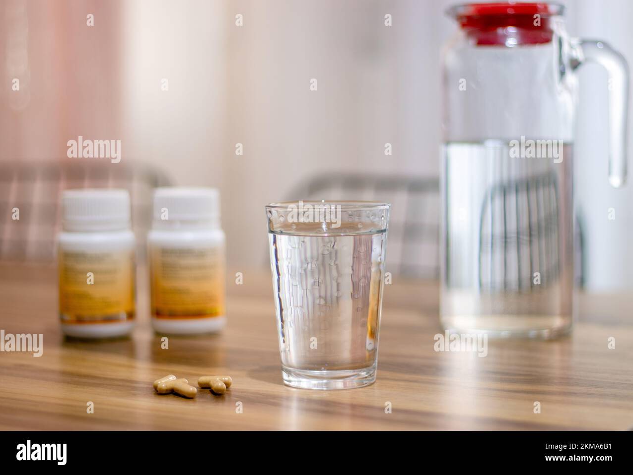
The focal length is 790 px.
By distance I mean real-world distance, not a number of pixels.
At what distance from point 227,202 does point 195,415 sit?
253 cm

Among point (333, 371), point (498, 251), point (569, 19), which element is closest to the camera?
point (333, 371)

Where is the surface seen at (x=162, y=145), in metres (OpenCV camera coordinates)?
(-0.60, -0.36, 3.08)

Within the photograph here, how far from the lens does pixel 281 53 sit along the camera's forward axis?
9.44 feet

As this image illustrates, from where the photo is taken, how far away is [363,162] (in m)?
2.72

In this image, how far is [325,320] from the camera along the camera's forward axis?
1.94 ft

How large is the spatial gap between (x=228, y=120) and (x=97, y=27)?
0.63 meters

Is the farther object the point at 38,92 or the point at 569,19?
the point at 38,92

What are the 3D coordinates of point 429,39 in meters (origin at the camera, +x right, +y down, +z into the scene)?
(0.36, -0.63, 2.52)

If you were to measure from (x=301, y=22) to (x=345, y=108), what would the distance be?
356 millimetres

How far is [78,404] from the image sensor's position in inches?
22.4

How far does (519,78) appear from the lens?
809 millimetres

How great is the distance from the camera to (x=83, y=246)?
0.80m

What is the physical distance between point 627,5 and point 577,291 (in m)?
1.25

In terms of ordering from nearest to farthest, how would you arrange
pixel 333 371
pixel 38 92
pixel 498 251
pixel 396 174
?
pixel 333 371 → pixel 498 251 → pixel 396 174 → pixel 38 92

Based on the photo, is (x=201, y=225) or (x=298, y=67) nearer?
(x=201, y=225)

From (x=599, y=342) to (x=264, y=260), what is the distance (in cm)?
228

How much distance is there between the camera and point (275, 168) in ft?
9.61

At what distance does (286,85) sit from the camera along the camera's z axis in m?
2.89

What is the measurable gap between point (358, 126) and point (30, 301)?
5.87 ft

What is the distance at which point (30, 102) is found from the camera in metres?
3.14

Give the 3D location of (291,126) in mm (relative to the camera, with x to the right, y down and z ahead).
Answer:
(-90, -402, 2886)
